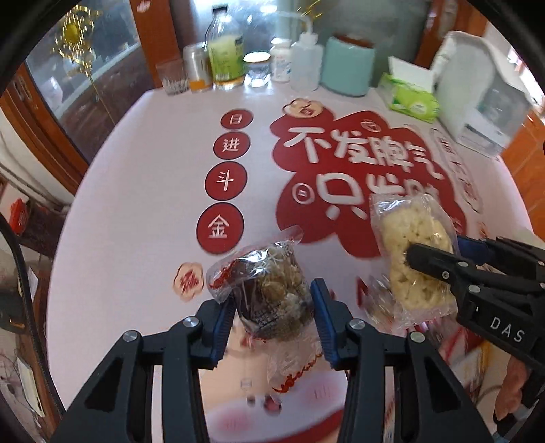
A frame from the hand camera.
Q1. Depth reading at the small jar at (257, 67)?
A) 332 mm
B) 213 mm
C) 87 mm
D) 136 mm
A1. A)

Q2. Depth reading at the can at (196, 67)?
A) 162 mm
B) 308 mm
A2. B)

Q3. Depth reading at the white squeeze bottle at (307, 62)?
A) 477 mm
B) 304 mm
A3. B)

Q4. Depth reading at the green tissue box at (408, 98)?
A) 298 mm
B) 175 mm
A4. A)

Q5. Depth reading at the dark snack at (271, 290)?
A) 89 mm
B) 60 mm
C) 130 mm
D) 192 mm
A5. A)

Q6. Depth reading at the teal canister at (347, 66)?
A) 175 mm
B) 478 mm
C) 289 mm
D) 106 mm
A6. C)

